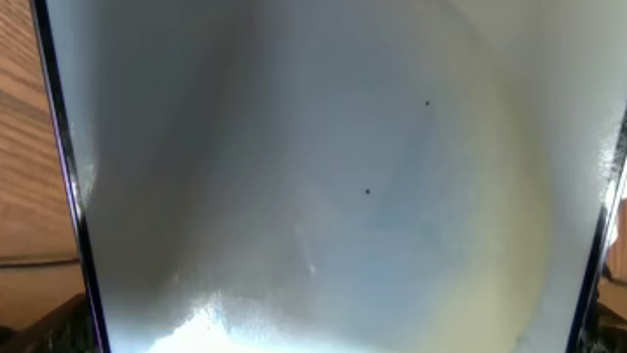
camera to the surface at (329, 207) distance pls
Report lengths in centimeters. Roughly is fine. Somewhere near 8 cm.
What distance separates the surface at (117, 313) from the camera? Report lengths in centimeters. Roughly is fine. Its depth is about 9 cm.
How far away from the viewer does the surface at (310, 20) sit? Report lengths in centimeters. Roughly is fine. Estimated at 7 cm.
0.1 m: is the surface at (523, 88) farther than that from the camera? No
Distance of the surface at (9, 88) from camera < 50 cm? Yes
